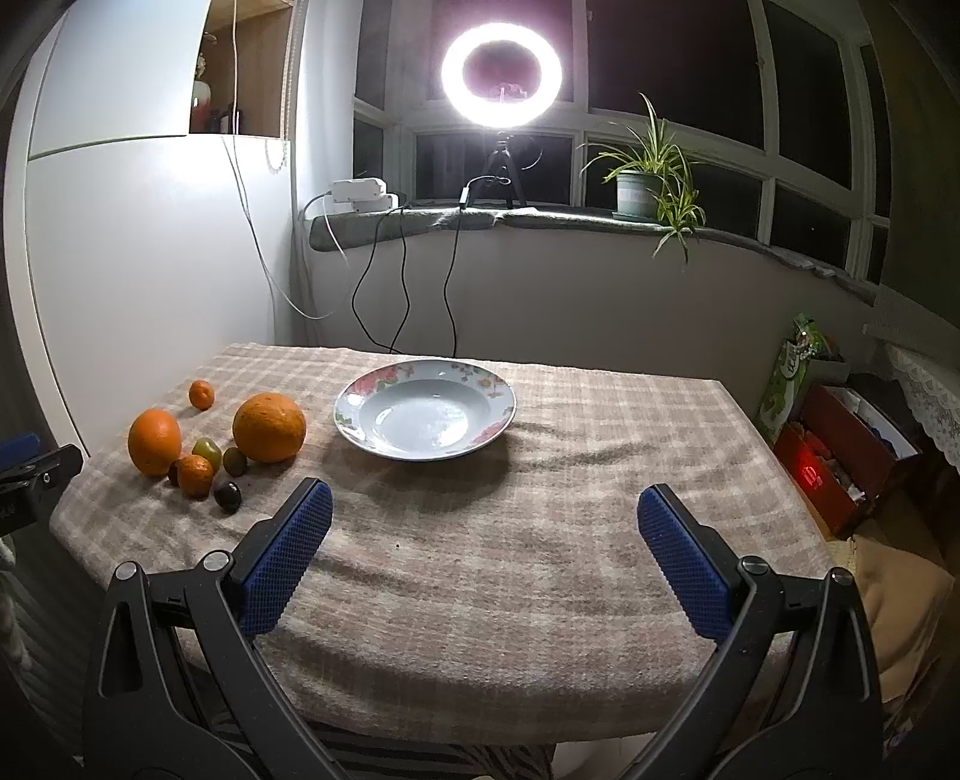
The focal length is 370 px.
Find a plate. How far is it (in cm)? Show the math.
Pixel: (411, 410)
Edge pixels: (334, 410), (514, 410)
Apparent span = 514 − 334 = 180 px
True span ≈ 17.4 cm
Distance = focal length × true span / apparent span = 370 × 17.4 / 180 = 35.8 cm
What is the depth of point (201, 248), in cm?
46.8
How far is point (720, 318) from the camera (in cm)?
69.9
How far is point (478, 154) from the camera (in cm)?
132.3
